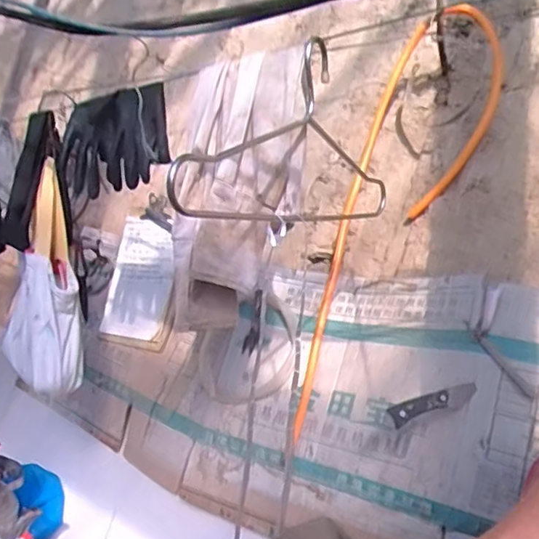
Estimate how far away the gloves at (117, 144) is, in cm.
80.6
